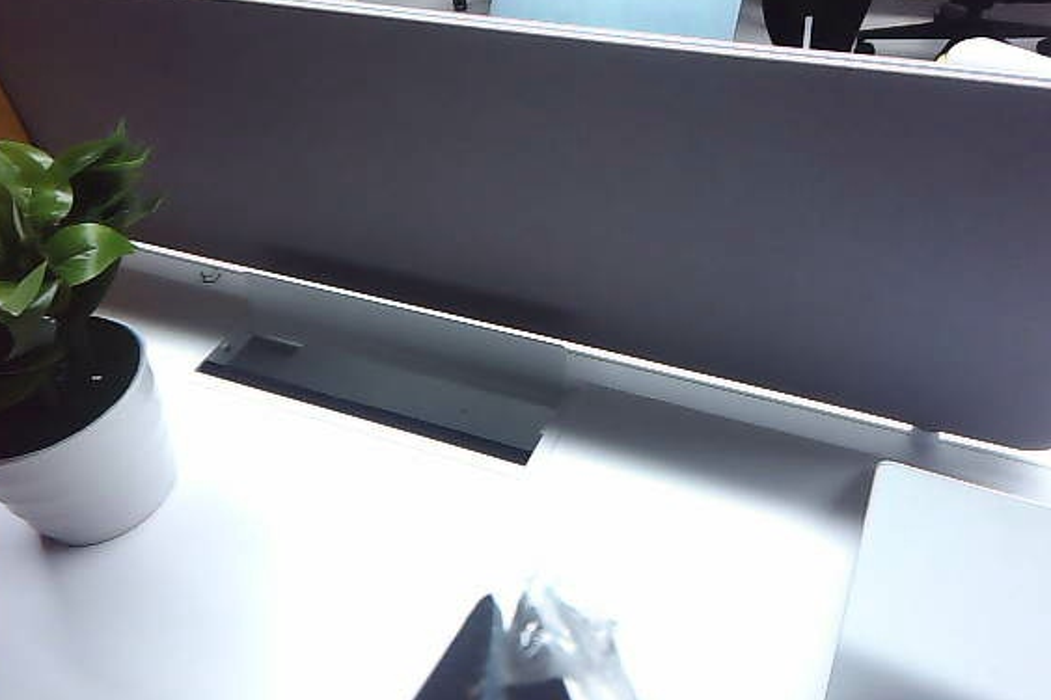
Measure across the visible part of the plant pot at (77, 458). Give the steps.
Real size ≈ 13.3 cm
Opposite edges: (45, 396), (151, 513)
Apparent size = √((151 − 45)² + (513 − 396)²) = 158 px
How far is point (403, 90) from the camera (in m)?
0.715
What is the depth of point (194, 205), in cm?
92.2
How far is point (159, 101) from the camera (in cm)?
83.8
